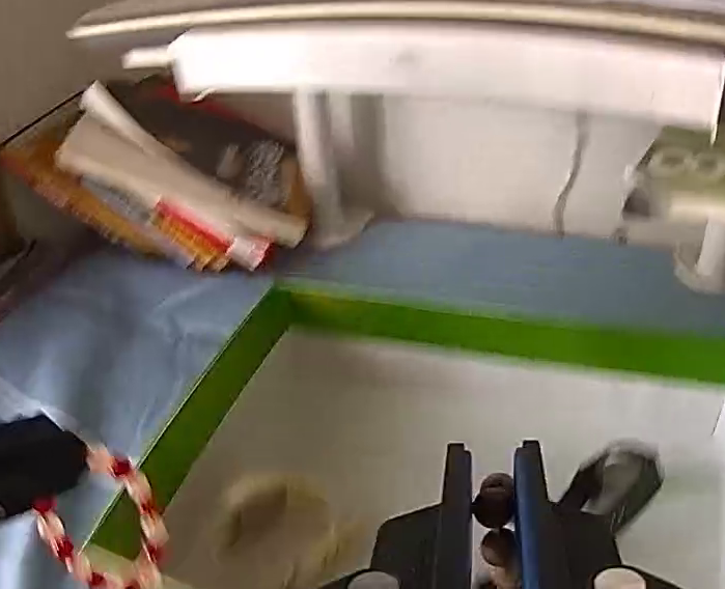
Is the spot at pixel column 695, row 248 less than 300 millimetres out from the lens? No
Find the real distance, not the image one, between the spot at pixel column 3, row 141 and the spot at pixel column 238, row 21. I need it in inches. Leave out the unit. 16.4
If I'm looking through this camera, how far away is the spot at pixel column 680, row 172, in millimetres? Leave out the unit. 283
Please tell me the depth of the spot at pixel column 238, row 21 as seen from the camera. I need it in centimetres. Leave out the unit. 27.4
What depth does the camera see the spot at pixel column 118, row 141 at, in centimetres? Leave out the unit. 48.4
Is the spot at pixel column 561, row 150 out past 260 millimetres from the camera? Yes
